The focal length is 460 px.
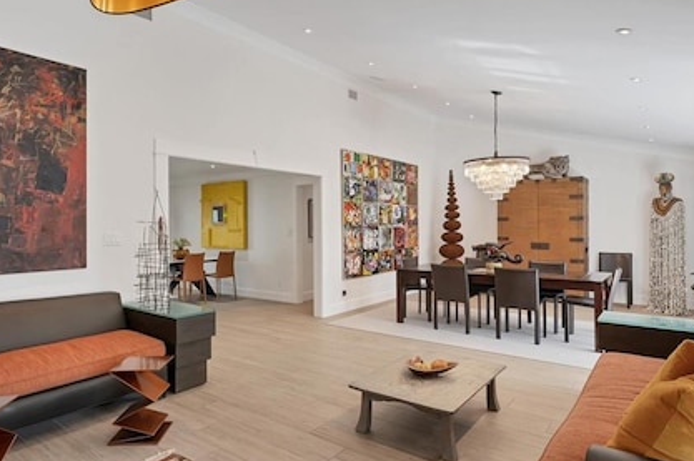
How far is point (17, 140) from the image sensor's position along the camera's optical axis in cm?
345

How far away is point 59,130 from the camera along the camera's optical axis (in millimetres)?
3690

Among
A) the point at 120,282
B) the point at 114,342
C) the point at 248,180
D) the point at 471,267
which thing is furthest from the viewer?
the point at 248,180

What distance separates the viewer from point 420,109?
8.74 meters

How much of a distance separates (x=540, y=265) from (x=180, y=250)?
5926 millimetres

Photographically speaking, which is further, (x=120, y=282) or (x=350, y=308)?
(x=350, y=308)

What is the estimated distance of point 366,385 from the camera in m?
3.00

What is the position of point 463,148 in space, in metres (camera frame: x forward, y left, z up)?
(9.42, -2.35, 1.67)

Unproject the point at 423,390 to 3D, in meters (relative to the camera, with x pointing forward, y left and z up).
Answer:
(2.93, -0.48, -1.01)

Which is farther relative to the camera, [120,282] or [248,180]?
[248,180]

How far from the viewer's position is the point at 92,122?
3.93 m

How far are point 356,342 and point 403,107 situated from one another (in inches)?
188

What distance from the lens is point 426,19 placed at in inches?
160

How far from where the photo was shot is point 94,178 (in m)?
3.94

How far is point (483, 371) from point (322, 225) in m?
3.76

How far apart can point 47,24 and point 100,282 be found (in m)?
2.19

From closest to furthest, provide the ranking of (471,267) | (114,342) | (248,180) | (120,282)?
1. (114,342)
2. (120,282)
3. (471,267)
4. (248,180)

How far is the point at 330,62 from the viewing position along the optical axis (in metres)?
6.25

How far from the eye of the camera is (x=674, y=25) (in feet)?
11.0

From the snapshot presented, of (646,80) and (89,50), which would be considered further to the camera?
(646,80)

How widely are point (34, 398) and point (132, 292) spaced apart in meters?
1.49

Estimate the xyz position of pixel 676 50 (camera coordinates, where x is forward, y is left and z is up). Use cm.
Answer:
(379, -264, 145)

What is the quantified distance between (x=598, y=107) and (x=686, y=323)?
134 inches
